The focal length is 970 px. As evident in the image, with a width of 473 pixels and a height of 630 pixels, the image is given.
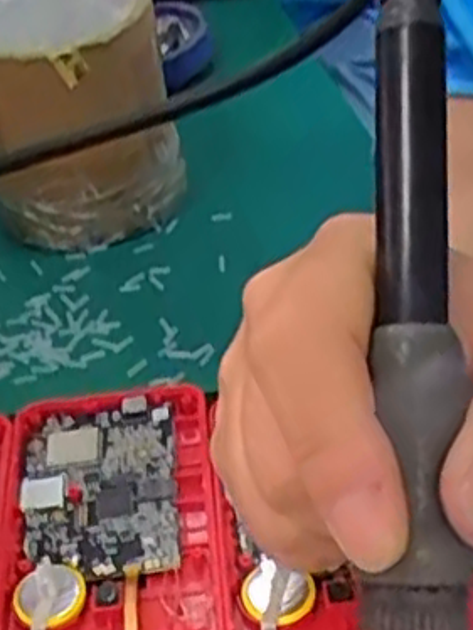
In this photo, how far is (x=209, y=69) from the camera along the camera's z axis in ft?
1.79

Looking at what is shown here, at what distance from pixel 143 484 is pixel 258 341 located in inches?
5.35

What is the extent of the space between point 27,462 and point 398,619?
0.17 meters

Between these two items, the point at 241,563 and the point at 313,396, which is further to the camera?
the point at 241,563

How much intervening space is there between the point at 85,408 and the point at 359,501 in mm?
174

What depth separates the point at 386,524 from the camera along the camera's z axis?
0.16 metres

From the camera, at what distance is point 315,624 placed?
0.25 metres

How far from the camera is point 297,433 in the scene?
6.43 inches

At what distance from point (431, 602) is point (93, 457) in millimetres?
163

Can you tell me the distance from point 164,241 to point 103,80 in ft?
0.24

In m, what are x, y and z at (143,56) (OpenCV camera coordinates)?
(-0.037, -0.102, 0.402)

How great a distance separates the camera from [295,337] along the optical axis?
16.4 centimetres

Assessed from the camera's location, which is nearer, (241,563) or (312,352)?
(312,352)

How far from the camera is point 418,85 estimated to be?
0.597 feet

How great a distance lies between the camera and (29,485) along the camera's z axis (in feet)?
0.97

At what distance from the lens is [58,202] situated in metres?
0.41

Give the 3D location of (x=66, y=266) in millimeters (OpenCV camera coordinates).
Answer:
(-73, -20, 420)

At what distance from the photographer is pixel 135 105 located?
410mm

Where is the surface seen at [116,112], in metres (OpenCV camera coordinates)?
(-0.048, -0.081, 0.403)

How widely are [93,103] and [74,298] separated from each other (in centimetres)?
7.6
